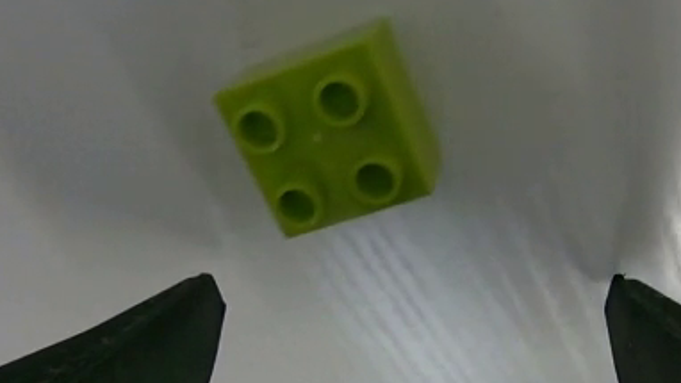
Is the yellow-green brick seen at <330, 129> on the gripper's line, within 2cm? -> No.
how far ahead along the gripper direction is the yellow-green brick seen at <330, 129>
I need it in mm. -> About 8mm.
